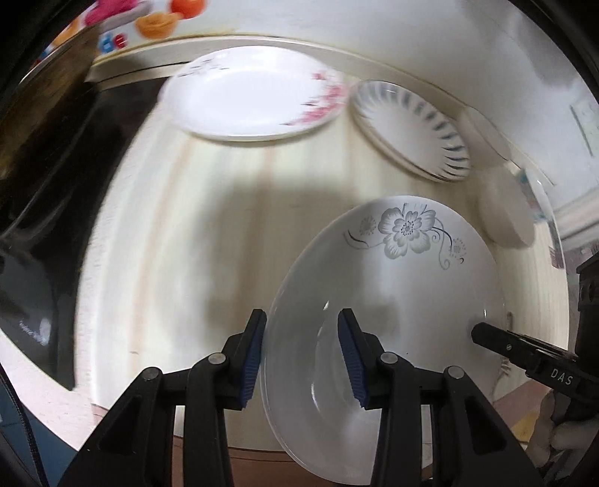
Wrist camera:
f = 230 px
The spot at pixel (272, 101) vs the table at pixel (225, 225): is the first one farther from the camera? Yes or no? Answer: Yes.
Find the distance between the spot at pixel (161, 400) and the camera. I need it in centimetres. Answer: Approximately 5.5 centimetres.
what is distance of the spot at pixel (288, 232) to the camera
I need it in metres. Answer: Approximately 0.186 metres.
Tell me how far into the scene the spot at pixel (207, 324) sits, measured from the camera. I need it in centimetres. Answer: Approximately 14.8 centimetres.
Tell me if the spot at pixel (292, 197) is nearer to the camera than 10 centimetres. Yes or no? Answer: No.
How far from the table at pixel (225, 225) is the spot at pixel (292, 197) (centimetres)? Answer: Approximately 6.3 centimetres.
